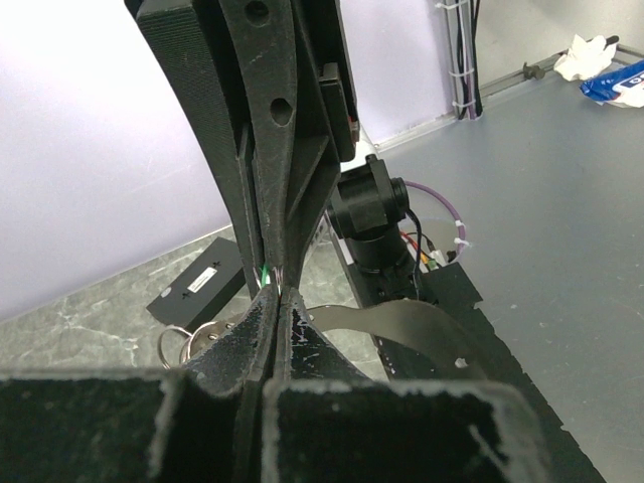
Point column 408, row 333 is at a depth of 46.1 centimetres.
Looking through the camera, point column 176, row 90 is about 15.6 centimetres away.
The distance between the lens and point column 462, row 340 is 44.4 centimetres.
Between point column 209, row 64 and point column 577, row 359, the one lying at greater depth is point column 577, row 359.
The camera sees point column 176, row 205 at a depth of 77.3 centimetres.
